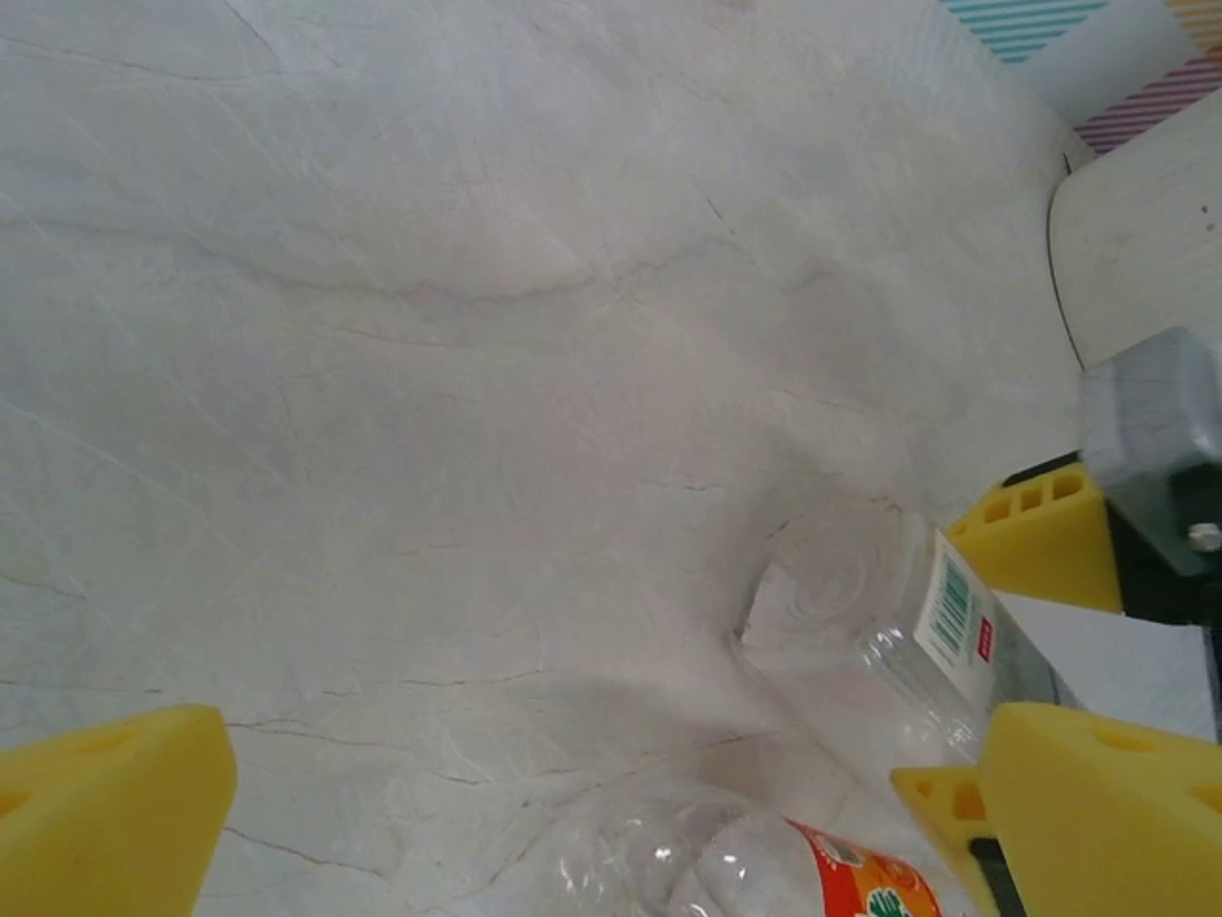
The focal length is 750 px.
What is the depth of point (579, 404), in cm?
23.0
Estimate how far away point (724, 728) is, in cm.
23.2
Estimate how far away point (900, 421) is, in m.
0.33
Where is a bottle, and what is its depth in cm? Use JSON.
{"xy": [875, 635], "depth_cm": 19.3}
